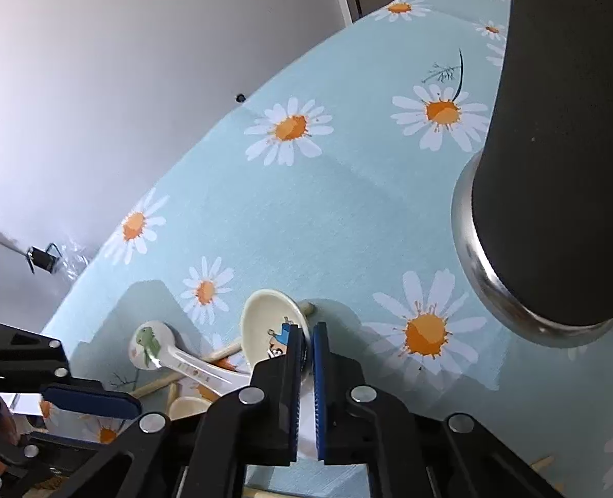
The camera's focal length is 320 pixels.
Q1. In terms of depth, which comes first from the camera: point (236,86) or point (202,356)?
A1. Point (202,356).

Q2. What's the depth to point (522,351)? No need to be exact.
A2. 109 millimetres.

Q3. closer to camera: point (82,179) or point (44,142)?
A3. Point (44,142).

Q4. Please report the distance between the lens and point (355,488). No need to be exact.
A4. 108 millimetres.

